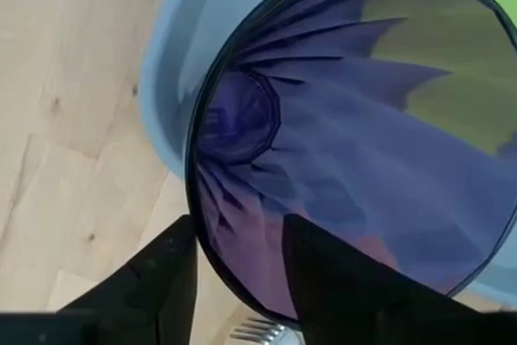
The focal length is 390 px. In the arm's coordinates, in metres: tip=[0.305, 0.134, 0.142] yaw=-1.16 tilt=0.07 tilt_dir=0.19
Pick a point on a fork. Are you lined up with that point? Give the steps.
Fork: pixel (262, 331)
Going straight down, the gripper lands at: (223, 131)
Error right in the image ~ 0.032 m
Error up in the image ~ -0.168 m
Image right, in the arm's axes = (cos(yaw), sin(yaw)) = (cos(-1.16), sin(-1.16)) = (0.399, -0.917)
Image up, in the arm's axes = (-sin(yaw), cos(yaw)) = (0.917, 0.399)
Move = error right * image right + error up * image up = 0.032 * (0.399, -0.917) + (-0.168) * (0.917, 0.399) = (-0.141, -0.096) m
New position = tip + move = (0.305, 0.134) + (-0.141, -0.096) = (0.164, 0.038) m
Length of the move = sqrt((-0.141)**2 + (-0.096)**2) = 0.171 m
Lined up (within 0.02 m)? 0.171 >= 0.02, so no
